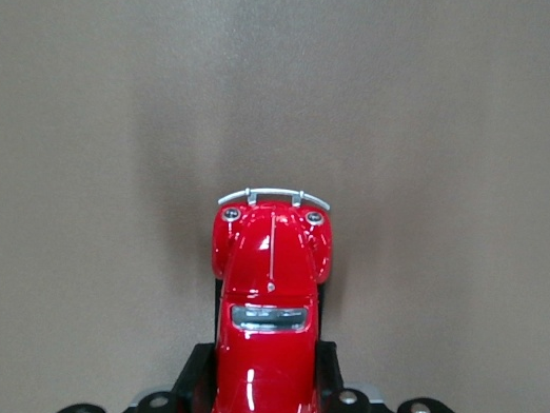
Query: Tell me how far into the scene the toy located at (267, 322) sits, measured from the camera. I need it in mm.
Result: 140 millimetres.
Query: Report the depth value at the spot at pixel (271, 207). I need it in mm.
Result: 150 millimetres.
Query: Along the viewing direction, how far away is the spot at pixel (120, 70) (mm)?
Result: 161 millimetres.
Query: Please report the distance between the lens and the spot at pixel (201, 151). I need it in mm.
Result: 165 millimetres.
Query: depth from camera for the spot at pixel (499, 259)
I need it in mm.
Result: 171 millimetres.
Query: distance camera the spot at pixel (372, 21)
I need it in mm.
Result: 158 millimetres.
Query: the camera and the spot at pixel (145, 174) less than 300 millimetres apart?
Result: Yes.
Query: If you measured straight from the spot at pixel (396, 74) to the toy located at (267, 322) with a ruler, what would you get (mm)?
Result: 108 millimetres.
